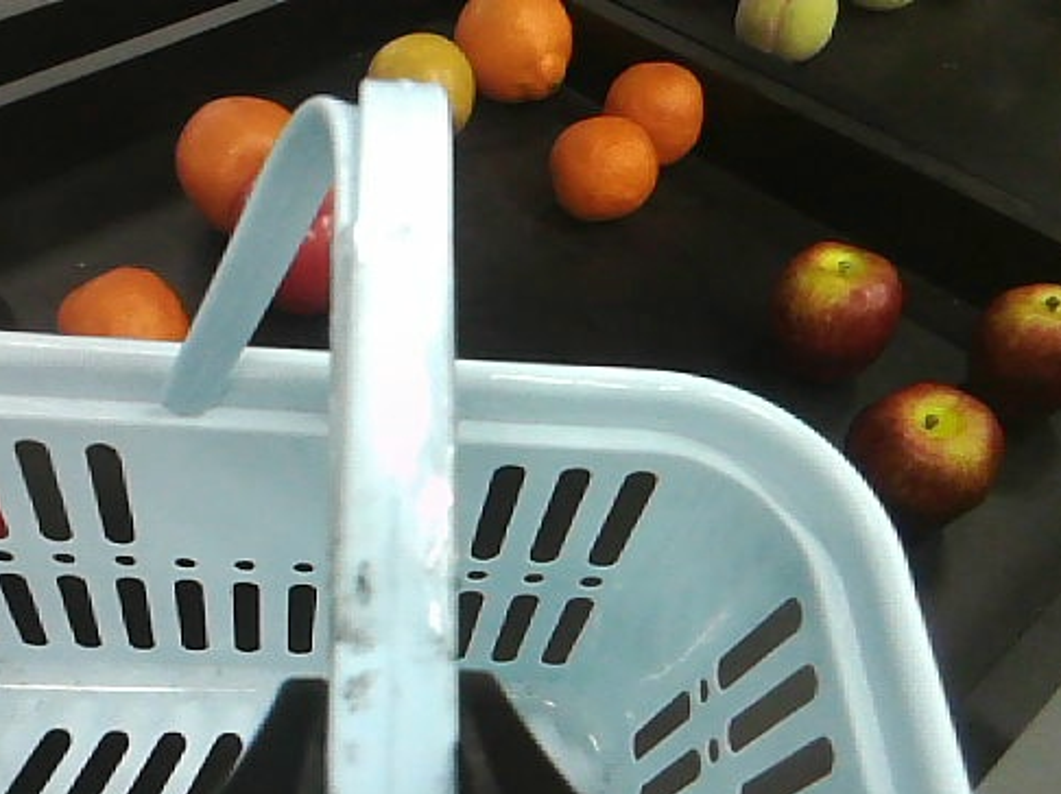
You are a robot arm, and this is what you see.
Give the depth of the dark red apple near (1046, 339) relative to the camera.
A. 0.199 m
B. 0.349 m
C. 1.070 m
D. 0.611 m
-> D
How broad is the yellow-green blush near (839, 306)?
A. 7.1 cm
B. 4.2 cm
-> A
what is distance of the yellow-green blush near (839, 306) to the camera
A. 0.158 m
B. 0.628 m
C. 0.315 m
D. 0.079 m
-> B
